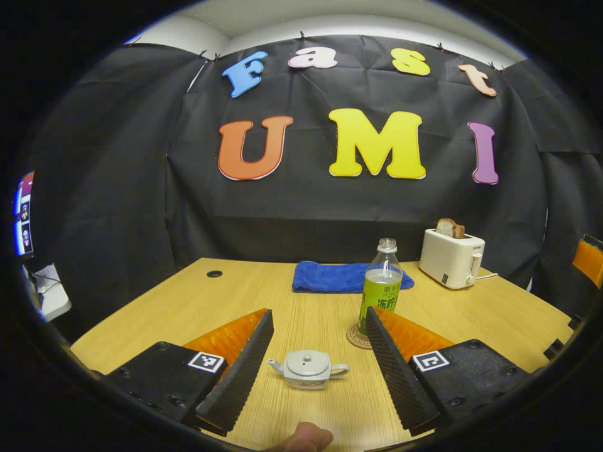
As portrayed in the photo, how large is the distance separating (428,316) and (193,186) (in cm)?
92.2

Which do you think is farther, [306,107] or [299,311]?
[306,107]

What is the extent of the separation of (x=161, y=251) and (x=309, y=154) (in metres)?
0.76

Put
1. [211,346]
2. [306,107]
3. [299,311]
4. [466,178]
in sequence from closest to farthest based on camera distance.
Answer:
[211,346] < [299,311] < [466,178] < [306,107]

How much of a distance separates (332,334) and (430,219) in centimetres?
54.7

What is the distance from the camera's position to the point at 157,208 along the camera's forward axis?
708 mm

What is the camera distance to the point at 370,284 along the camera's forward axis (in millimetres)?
266

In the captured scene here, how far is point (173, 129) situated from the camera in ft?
2.34

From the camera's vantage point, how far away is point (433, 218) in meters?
0.59

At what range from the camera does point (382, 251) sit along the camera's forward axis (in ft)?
0.88

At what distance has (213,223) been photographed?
0.75m

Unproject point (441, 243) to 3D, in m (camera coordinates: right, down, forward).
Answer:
(0.399, 0.055, 0.474)

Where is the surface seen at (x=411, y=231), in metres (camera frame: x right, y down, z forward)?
(0.380, 0.020, 0.620)

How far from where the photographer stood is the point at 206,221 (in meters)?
0.75

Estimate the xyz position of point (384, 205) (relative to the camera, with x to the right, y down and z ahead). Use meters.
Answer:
(0.277, -0.079, 0.628)

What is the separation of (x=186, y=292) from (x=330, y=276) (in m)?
0.41

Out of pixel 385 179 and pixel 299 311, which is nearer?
pixel 299 311

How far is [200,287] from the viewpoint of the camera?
49.2 centimetres

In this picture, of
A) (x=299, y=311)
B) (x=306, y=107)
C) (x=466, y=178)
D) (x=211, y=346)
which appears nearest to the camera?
(x=211, y=346)

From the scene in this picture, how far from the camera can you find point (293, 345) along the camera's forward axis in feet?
0.95

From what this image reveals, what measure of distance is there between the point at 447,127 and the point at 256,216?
2.761 feet

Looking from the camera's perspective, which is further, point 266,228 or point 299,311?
point 266,228

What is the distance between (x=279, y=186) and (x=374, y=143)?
0.38m
